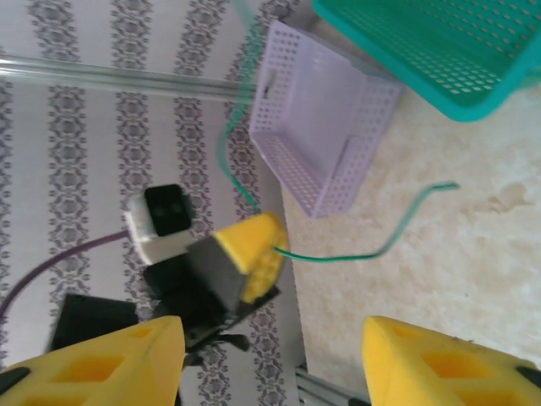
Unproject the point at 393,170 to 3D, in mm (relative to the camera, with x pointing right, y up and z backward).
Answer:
(184, 54, -497)

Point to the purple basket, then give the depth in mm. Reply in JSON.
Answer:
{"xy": [325, 118], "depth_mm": 643}

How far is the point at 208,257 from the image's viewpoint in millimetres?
227

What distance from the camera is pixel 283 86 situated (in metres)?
0.741

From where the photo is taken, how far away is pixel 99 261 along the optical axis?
2.268 ft

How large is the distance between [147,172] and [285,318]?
1.592ft

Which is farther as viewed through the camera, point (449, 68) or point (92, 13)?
point (92, 13)

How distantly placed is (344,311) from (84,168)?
24.37 inches

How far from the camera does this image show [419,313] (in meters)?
0.465

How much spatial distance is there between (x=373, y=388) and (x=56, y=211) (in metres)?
0.757

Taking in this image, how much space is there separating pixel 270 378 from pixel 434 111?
67.0cm

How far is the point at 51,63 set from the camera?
71.1 cm

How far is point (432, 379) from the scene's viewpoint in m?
0.060

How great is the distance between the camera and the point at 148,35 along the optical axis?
0.681 m

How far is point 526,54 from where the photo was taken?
0.786 ft

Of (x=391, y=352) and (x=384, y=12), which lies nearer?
(x=391, y=352)

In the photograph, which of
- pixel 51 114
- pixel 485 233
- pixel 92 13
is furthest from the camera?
pixel 51 114

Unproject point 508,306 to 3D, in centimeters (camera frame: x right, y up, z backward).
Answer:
(25.8, -10.9, -35.7)
